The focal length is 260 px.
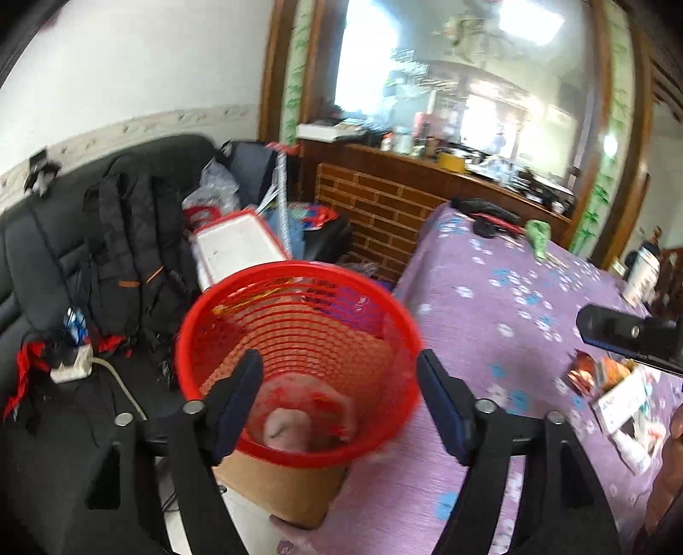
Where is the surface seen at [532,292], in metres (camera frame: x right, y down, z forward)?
(0.356, 0.015, 0.390)

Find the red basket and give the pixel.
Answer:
(299,342)

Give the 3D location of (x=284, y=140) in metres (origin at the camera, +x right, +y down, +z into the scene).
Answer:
(-0.300, -0.780, 1.249)

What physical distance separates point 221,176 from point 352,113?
713mm

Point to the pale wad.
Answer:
(286, 429)

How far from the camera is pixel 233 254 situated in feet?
2.31

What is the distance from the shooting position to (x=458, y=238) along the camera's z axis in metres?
0.51

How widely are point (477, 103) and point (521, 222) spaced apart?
53.3 centimetres

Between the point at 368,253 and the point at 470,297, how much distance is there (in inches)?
32.85

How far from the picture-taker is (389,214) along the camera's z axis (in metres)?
1.01

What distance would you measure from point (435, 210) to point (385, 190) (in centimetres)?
25.1

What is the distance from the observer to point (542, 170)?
0.78 m

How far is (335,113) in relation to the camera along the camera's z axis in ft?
3.63

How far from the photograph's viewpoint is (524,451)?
0.06 metres

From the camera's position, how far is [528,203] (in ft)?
2.39

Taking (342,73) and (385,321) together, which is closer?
(385,321)

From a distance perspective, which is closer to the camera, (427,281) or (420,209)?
(427,281)

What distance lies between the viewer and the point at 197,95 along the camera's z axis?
0.90 meters

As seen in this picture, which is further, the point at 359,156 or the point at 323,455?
the point at 359,156
